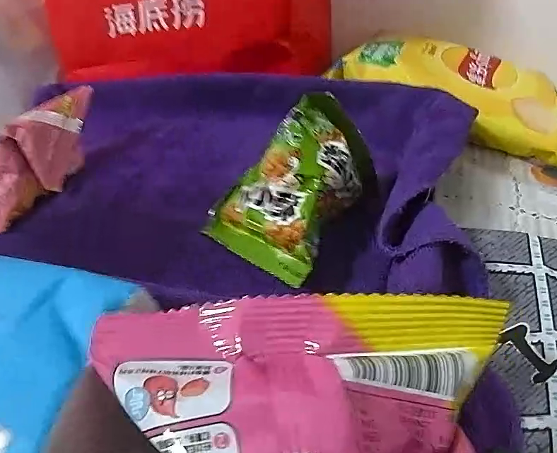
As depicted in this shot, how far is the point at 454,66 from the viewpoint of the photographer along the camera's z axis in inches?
11.65

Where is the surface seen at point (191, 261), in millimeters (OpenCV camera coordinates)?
(-41, 15, 200)

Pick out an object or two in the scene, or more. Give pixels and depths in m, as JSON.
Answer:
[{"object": "pink-and-yellow snack bag", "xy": [319, 437], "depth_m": 0.074}]

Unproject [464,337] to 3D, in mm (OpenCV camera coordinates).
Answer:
(46, 26, 98)

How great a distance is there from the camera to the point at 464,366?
0.093 metres

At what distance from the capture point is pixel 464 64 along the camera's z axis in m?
0.299

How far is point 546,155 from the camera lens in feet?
0.836

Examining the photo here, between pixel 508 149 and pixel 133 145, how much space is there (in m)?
0.262

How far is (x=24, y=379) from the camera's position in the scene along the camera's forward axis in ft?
0.312

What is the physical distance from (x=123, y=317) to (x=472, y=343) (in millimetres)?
88

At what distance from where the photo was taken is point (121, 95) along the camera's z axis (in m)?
0.340

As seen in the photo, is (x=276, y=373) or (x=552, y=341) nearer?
(x=276, y=373)

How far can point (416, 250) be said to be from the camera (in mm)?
147

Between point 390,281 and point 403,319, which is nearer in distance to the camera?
point 403,319

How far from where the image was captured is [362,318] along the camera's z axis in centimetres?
9.9

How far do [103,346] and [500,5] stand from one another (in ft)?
1.252

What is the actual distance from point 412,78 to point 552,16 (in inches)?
6.42

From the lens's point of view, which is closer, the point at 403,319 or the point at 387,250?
the point at 403,319
